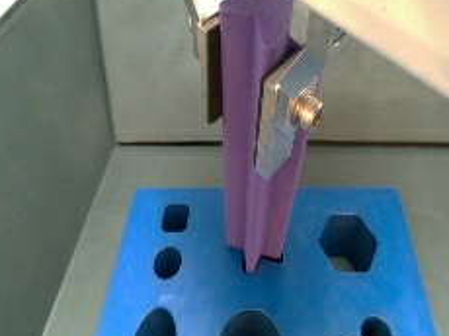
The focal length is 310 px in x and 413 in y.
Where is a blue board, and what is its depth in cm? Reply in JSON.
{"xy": [346, 317], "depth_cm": 20.4}
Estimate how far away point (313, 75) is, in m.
0.117
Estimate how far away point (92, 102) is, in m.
0.363
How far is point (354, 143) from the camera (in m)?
0.353
